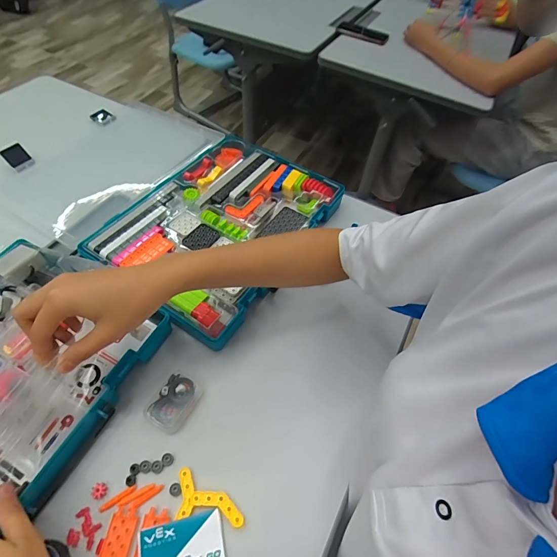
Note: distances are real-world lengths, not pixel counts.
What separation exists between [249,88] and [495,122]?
0.828 metres

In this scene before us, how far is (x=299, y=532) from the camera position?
0.348m

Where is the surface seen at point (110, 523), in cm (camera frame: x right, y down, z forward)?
(-16.8, 24.5, 34.2)

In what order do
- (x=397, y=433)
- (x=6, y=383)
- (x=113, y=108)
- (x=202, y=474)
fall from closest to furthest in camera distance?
(x=397, y=433) → (x=6, y=383) → (x=202, y=474) → (x=113, y=108)

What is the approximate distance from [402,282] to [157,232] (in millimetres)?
361

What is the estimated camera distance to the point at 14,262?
446 mm

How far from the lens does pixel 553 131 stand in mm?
1089

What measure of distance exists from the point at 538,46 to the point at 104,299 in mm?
1286

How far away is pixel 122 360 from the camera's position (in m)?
0.402

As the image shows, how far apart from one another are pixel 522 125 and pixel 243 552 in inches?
54.53

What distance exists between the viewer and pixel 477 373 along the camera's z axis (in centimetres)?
22.0

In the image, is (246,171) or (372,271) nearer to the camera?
(372,271)

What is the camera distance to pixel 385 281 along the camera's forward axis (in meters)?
0.352

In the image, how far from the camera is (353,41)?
41.94 inches

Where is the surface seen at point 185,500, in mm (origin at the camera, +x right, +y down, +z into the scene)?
(-97, 230, 355)

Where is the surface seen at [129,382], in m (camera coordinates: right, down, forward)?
(-0.185, 0.130, 0.427)

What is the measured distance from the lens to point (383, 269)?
1.145 ft

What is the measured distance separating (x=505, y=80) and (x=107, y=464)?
4.074 feet

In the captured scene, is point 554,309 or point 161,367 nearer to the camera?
point 554,309

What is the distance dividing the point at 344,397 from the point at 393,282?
16.8 cm

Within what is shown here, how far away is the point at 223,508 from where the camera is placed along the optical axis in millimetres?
353

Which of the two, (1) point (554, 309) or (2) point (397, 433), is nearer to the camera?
(1) point (554, 309)

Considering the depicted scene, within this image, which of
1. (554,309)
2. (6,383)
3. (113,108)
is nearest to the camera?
(554,309)
